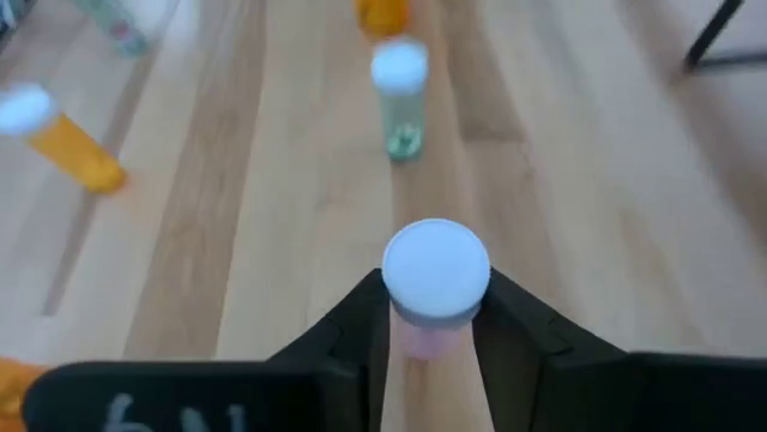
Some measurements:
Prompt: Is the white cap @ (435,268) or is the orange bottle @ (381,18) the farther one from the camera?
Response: I think the orange bottle.

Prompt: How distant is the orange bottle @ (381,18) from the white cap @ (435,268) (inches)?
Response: Somewhere around 9.5 in.

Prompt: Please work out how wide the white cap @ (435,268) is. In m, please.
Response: Roughly 0.027 m.

